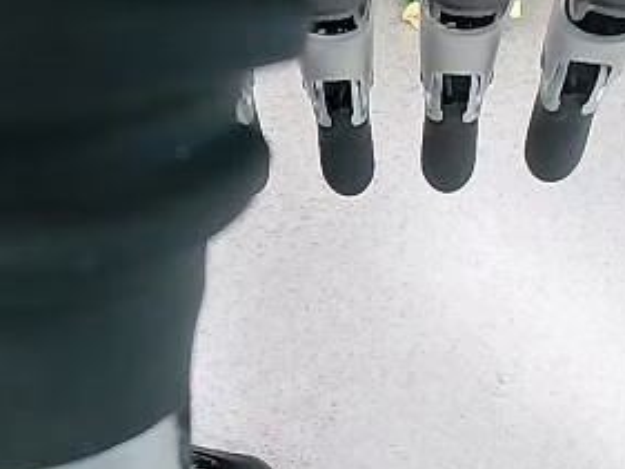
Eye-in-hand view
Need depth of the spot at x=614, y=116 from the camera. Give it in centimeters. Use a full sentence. Seen from the camera, the spot at x=614, y=116 lies at a depth of 63.9 centimeters.
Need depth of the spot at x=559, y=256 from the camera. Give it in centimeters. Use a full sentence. Seen from the camera, the spot at x=559, y=256 lies at a depth of 59.6 centimeters.
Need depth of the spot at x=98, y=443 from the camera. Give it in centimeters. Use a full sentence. Seen from the camera, the spot at x=98, y=443 lies at a depth of 6.2 centimeters.
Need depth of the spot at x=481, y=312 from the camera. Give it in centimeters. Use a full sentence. Seen from the camera, the spot at x=481, y=312 lies at a depth of 57.8 centimeters.
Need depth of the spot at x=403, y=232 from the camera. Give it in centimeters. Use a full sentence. Seen from the camera, the spot at x=403, y=232 lies at a depth of 59.9 centimeters.
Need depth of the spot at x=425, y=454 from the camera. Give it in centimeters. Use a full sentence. Seen from the camera, the spot at x=425, y=454 lies at a depth of 53.7 centimeters.
